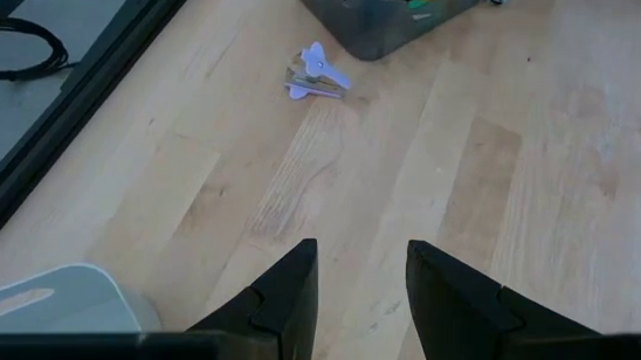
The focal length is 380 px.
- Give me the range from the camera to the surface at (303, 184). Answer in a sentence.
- The surface at (303, 184) lies at roughly 12.2 inches from the camera.
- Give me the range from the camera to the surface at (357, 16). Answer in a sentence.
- The surface at (357, 16) lies at roughly 12.6 inches from the camera.
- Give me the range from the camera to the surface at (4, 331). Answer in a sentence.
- The surface at (4, 331) lies at roughly 8.9 inches from the camera.
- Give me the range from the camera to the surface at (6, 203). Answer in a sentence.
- The surface at (6, 203) lies at roughly 10.7 inches from the camera.
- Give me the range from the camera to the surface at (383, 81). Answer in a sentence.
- The surface at (383, 81) lies at roughly 14.0 inches from the camera.
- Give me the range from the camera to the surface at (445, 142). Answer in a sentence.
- The surface at (445, 142) lies at roughly 13.3 inches from the camera.
